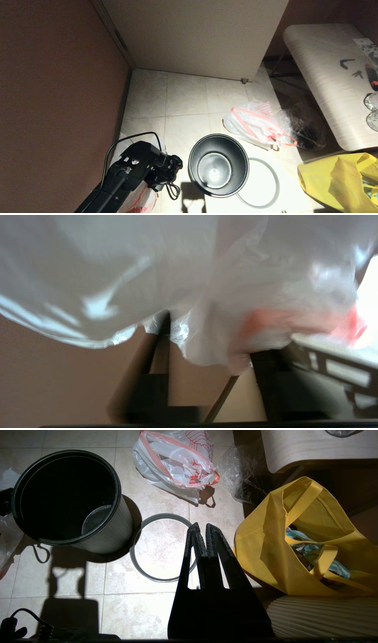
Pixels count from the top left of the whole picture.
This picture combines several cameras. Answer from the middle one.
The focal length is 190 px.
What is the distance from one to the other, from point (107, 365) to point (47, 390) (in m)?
0.088

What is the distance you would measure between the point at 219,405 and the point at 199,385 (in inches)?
3.77

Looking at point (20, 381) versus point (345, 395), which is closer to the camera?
point (20, 381)

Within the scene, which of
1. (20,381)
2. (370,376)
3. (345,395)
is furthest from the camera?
(345,395)

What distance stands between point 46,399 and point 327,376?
1.836ft

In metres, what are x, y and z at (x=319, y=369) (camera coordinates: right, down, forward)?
(0.307, 0.103, 0.442)

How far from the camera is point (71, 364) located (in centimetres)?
30.0

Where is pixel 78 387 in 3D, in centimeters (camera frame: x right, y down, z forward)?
(-17.5, 9.9, 30.9)

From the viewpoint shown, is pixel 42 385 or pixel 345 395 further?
pixel 345 395

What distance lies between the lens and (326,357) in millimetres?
379

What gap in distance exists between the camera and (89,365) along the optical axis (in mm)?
314

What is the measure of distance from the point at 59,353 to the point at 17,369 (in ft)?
0.170

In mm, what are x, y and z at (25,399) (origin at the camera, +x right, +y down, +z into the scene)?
(-230, 105, 274)

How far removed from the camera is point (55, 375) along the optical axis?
0.951 ft

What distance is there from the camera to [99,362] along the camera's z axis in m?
0.322

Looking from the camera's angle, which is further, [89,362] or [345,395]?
[345,395]

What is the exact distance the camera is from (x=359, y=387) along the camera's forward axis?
38.9cm

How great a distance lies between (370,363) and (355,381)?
96mm

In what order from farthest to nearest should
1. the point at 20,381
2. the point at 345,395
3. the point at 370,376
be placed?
the point at 345,395
the point at 370,376
the point at 20,381

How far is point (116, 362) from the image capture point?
0.336 meters

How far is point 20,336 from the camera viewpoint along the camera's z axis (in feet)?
0.858

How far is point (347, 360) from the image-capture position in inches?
13.28
